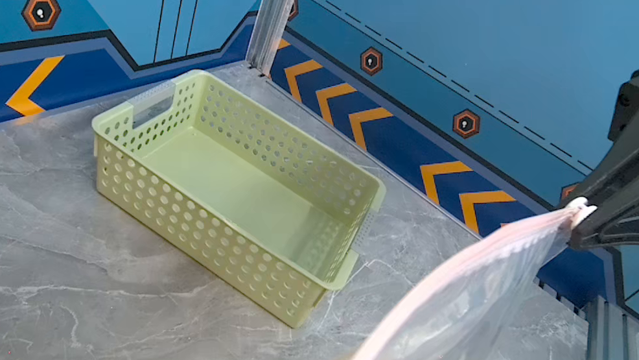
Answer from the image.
<question>Does a 13 centimetres opening suffice to grasp the pale green basket across its width? Write 1 for yes and 0 for no.</question>
<answer>0</answer>
